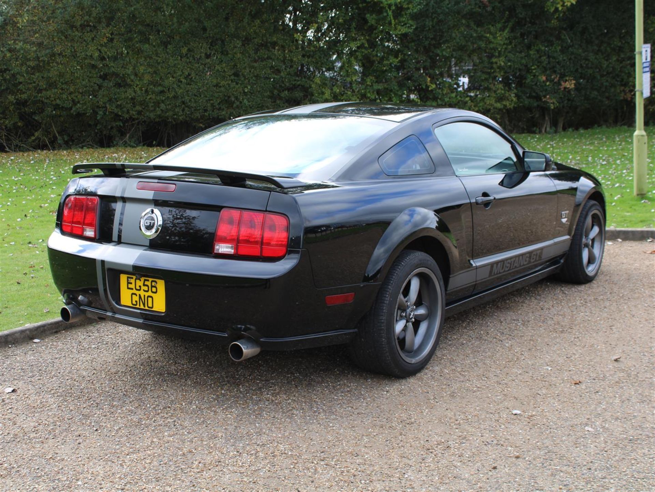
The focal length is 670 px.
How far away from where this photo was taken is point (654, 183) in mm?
11047

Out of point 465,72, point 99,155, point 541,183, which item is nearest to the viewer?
point 541,183

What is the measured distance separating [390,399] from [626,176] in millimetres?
10095

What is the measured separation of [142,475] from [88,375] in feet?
4.26

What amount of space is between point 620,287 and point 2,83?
55.4ft

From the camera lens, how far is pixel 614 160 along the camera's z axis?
14273 mm

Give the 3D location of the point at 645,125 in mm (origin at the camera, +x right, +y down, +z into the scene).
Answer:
(11159, -4208, 23469)

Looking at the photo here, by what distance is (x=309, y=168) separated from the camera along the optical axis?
3643 millimetres

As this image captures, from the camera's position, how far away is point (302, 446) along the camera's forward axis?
2.97m

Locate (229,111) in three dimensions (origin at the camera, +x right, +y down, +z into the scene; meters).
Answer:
(-2.74, -3.76, 18.78)

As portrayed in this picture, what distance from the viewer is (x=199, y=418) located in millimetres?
3246

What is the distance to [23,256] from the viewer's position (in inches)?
268

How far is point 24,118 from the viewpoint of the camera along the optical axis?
19.0m

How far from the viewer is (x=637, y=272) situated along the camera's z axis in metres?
6.24

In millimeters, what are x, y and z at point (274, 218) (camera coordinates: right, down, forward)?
(-247, -129, 3096)

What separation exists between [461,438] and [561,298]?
2732 mm

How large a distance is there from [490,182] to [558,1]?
57.5 ft

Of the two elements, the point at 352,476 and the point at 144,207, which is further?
the point at 144,207

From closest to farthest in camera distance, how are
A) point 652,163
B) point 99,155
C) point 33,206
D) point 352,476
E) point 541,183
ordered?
point 352,476 < point 541,183 < point 33,206 < point 652,163 < point 99,155

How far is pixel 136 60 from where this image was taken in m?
18.1

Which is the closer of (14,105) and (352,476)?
(352,476)

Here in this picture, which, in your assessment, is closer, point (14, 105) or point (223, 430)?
point (223, 430)

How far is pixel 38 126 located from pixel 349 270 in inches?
719
